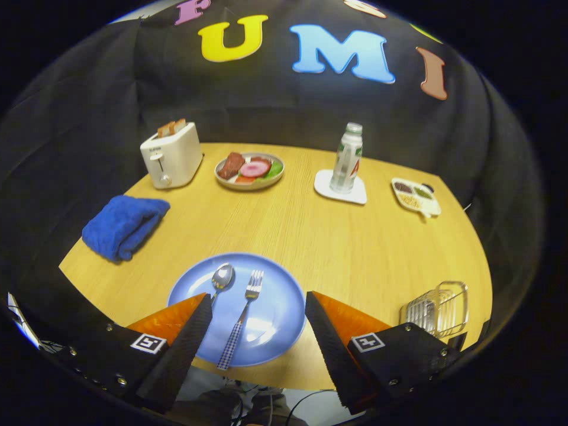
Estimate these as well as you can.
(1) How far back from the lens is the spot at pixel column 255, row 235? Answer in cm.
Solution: 37.2
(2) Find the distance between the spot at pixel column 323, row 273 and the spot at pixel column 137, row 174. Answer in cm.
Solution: 109.6
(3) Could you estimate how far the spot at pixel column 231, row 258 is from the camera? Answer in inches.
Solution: 11.9
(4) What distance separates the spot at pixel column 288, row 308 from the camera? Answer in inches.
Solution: 9.8
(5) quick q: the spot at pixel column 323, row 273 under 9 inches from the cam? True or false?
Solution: false
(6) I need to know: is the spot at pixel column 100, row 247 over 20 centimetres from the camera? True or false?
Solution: true
